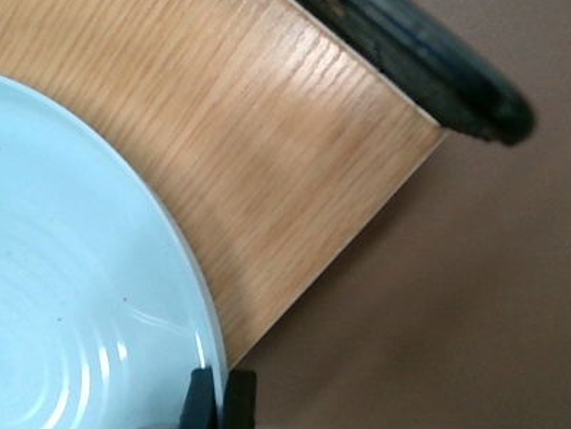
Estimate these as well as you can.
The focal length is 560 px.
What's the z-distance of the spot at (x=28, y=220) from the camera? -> 15.8 centimeters
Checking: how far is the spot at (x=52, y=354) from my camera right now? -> 16.6 centimeters
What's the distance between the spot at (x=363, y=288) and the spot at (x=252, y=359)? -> 8.2 centimeters
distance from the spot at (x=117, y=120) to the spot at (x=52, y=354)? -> 7.3 centimeters
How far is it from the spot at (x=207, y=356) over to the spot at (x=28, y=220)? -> 6.5 centimeters
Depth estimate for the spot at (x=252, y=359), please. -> 34.2 centimeters
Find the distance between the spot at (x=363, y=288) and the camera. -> 31.9 centimeters
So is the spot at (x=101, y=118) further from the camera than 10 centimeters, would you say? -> yes
